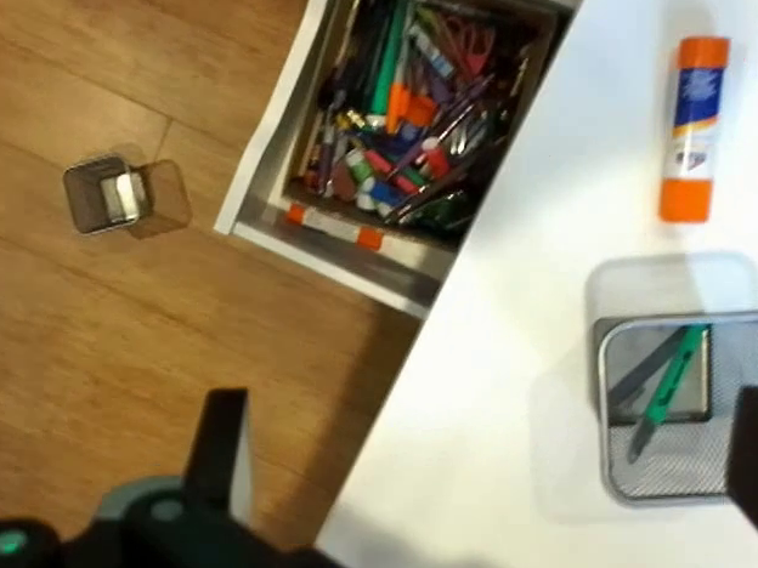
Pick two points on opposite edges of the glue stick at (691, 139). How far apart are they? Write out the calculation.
Actual size ≈ 10.6 cm
Edge pixels: (682, 224), (704, 37)
Size in the image = √((704 − 682)² + (224 − 37)²) = 188 px
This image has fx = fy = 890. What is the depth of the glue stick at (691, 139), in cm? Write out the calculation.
Distance from the camera = focal length × actual size ÷ size in the image = 890 × 10.6 ÷ 188 = 50.2 cm
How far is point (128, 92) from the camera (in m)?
1.32
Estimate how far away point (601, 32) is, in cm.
53.3
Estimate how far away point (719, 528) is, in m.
0.58
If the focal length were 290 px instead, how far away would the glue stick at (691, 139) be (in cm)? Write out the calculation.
Distance from the camera = focal length × actual size ÷ size in the image = 290 × 10.6 ÷ 188 = 16.4 cm
